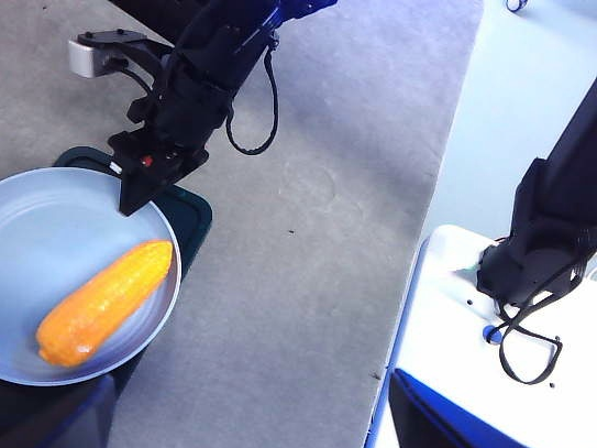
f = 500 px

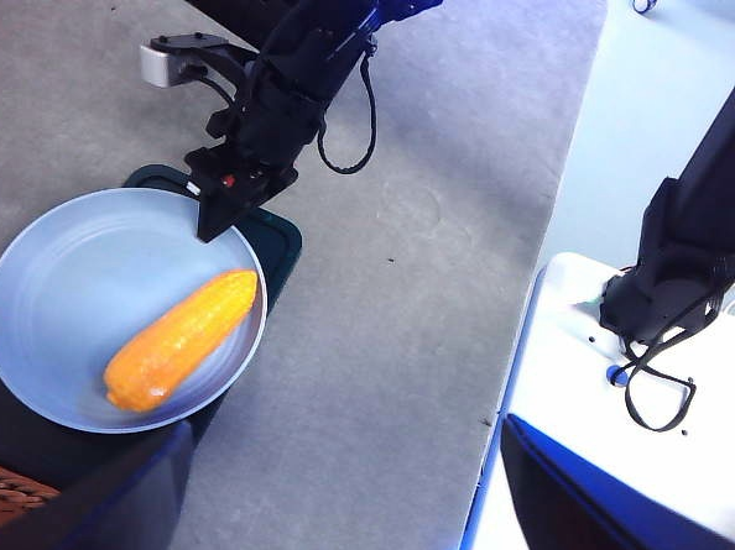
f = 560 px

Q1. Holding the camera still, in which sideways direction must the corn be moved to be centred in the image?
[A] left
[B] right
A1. B

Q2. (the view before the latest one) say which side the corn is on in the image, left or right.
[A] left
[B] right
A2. A

